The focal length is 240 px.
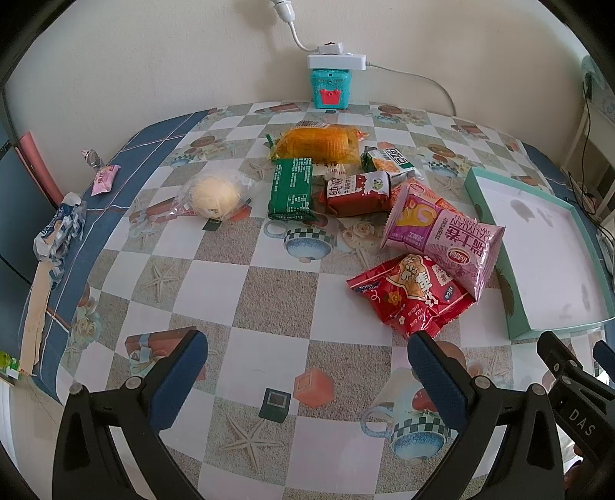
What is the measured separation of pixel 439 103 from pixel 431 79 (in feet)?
0.220

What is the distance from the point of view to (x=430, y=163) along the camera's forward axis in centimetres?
30.2

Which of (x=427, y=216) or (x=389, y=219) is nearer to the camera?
(x=427, y=216)

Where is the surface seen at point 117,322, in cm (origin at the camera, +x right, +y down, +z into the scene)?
(-21.1, 6.4, 19.5)

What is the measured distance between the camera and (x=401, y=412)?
0.143 meters

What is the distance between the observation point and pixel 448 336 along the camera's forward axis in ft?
0.565

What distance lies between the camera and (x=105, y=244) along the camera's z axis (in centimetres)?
25.9

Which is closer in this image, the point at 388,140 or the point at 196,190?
the point at 196,190

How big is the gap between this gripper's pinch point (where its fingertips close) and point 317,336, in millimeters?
59

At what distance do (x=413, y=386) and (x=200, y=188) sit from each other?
284mm

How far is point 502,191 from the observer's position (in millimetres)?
260

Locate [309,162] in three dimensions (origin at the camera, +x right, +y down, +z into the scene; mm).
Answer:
(4, -112, 244)

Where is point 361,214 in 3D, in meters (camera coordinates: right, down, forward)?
(0.060, -0.055, 0.250)

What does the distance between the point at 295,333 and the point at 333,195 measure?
139 millimetres

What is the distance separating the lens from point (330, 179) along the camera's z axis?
270mm

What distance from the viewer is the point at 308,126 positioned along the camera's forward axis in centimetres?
25.2

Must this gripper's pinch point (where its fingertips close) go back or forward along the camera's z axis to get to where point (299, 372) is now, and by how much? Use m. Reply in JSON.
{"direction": "forward", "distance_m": 0.037}

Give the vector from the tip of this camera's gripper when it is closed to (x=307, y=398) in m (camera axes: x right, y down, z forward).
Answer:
(0.001, 0.065, 0.026)

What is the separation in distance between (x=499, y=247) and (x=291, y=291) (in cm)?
18.3

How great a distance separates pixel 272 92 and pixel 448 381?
2.017 ft

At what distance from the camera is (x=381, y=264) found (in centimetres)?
20.3

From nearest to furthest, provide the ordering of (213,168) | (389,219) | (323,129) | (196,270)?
(389,219) < (196,270) < (323,129) < (213,168)

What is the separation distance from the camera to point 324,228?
242 mm

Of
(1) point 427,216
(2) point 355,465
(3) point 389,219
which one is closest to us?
(2) point 355,465

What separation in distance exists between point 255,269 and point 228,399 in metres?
0.120

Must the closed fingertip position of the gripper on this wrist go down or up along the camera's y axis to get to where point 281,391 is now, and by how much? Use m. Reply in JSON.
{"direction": "down", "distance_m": 0.062}

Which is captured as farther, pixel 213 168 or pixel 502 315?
pixel 213 168
